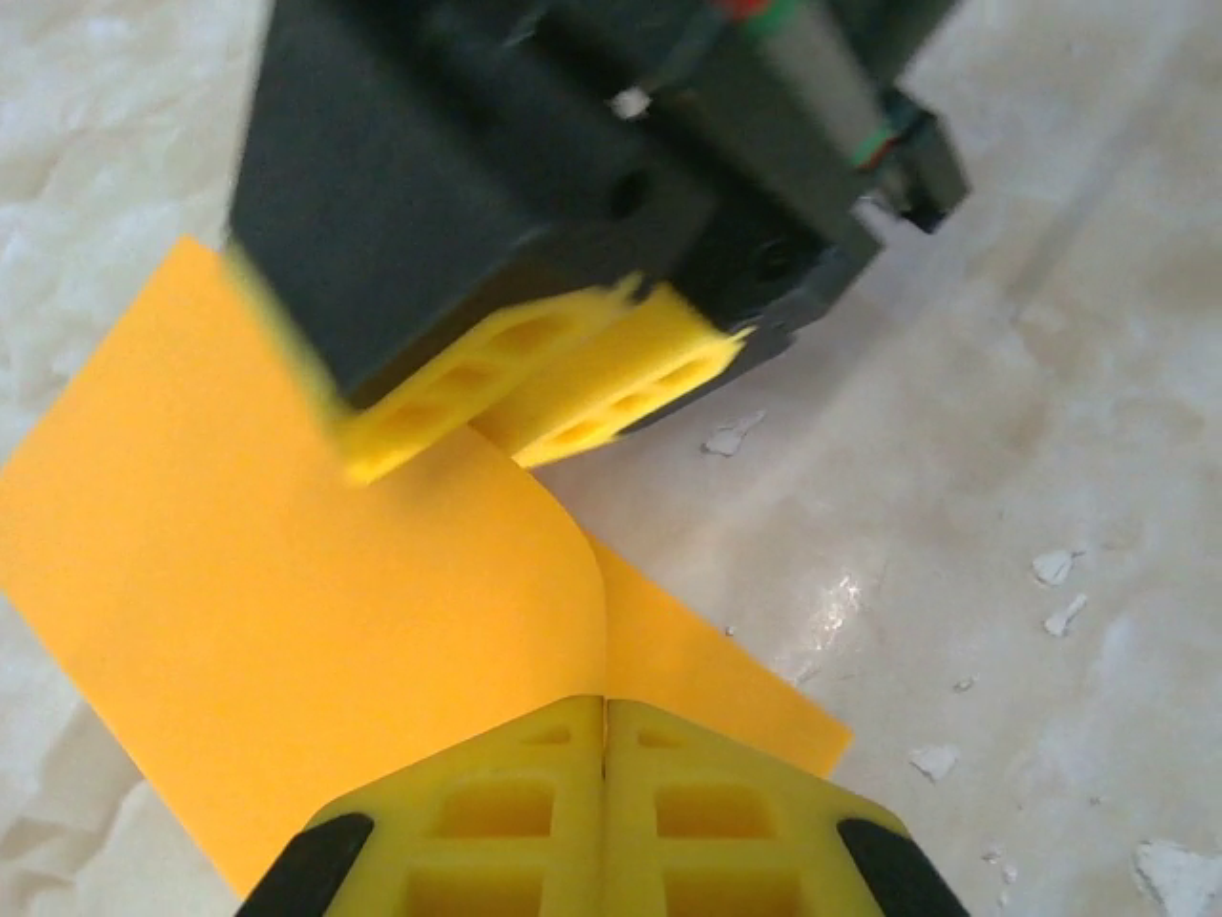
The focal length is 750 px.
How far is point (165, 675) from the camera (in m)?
0.162
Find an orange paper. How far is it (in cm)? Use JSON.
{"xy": [281, 631], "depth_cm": 15.8}
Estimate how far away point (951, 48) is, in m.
0.213
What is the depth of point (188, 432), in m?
0.184
